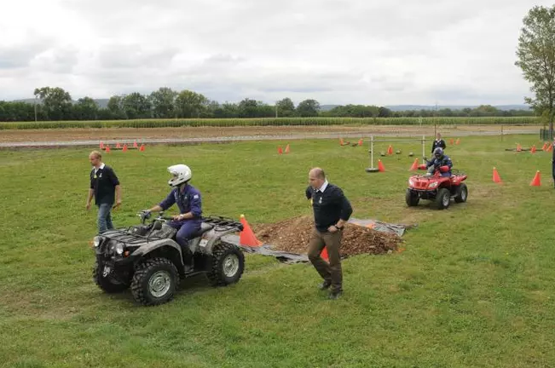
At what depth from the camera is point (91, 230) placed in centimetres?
1240

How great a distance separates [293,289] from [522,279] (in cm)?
385

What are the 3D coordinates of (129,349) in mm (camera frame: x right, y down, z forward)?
(-1735, 1941, 5852)

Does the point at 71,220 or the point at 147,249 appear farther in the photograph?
the point at 71,220

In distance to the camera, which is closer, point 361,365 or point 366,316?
point 361,365

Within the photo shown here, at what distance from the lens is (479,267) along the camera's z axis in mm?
8939

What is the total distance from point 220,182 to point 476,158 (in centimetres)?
1720

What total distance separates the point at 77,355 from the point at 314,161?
73.0ft

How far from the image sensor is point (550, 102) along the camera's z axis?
5009 centimetres

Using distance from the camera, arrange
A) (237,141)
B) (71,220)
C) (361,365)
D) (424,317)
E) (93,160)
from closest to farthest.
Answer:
(361,365) → (424,317) → (93,160) → (71,220) → (237,141)

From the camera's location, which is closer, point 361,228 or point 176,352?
point 176,352

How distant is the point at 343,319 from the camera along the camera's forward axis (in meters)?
6.75

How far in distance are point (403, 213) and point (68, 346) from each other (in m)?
10.1

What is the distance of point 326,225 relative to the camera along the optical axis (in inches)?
294

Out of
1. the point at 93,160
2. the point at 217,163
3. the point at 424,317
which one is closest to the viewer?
the point at 424,317

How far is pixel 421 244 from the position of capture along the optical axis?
1057cm

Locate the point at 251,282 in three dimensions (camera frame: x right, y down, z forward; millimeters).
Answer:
(-444, 1659, 8376)

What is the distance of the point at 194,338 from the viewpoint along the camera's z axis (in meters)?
6.26

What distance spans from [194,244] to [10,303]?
2.89 meters

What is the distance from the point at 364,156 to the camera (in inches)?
1205

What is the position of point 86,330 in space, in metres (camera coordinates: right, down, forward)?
(-2.46, 1.89, 6.45)

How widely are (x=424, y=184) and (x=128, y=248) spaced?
380 inches

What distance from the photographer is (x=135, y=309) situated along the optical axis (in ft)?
23.6
